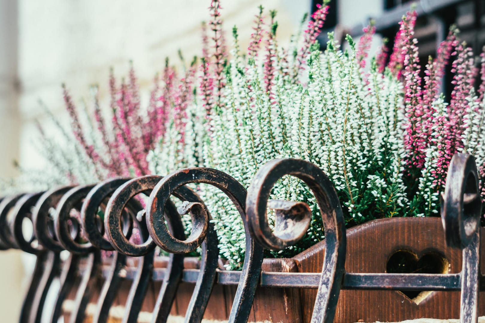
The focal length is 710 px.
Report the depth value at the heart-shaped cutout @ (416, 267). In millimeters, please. 776 millimeters
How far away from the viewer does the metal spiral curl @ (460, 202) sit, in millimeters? 566 millimeters
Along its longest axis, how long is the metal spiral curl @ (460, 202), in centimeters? 7.6 centimeters
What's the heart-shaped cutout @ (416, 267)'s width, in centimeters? 6.8 centimeters
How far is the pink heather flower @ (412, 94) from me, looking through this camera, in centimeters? 78.3 centimeters
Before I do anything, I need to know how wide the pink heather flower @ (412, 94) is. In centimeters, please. 1.6 centimeters
